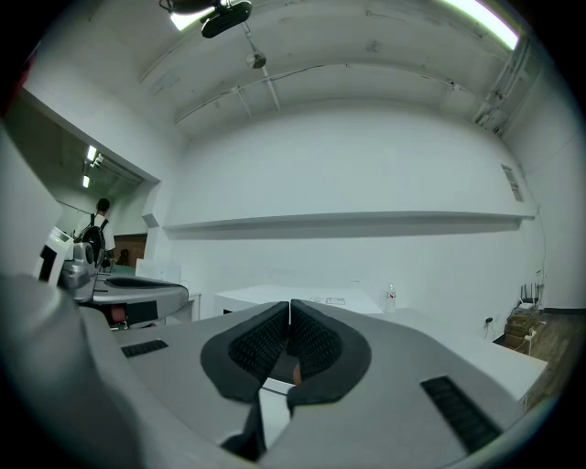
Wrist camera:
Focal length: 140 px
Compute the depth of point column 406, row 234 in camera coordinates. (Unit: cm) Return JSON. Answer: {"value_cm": 91.8}
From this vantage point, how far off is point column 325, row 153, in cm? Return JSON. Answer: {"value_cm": 112.0}
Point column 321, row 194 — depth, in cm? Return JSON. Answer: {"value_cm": 103.0}
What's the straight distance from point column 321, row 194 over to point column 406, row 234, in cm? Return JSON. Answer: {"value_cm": 75.3}
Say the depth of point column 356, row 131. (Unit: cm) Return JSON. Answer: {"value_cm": 111.3}
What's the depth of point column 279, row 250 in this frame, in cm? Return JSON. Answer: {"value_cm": 112.7}
